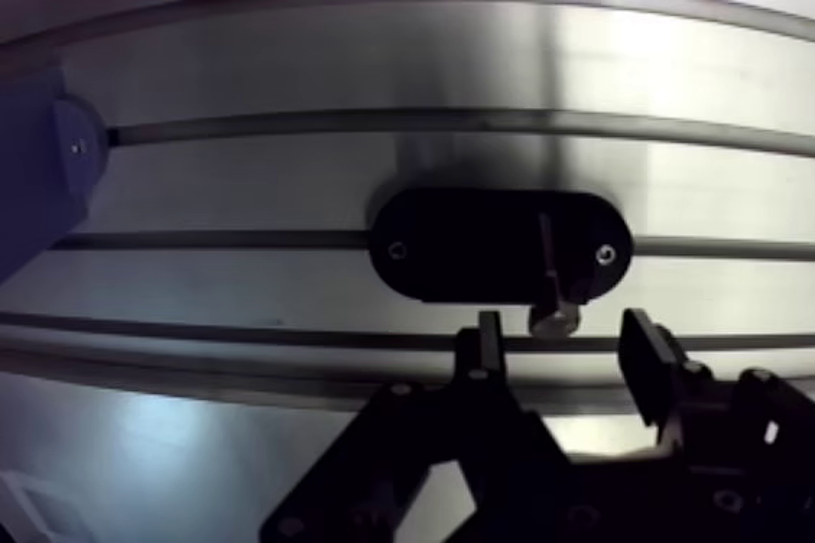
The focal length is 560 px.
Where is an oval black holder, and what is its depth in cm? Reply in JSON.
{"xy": [447, 249], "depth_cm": 20.9}
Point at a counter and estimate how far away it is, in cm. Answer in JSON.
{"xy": [750, 174], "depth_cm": 20.6}
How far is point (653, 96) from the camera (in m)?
0.193
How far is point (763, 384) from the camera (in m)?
0.124
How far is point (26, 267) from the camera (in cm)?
23.4
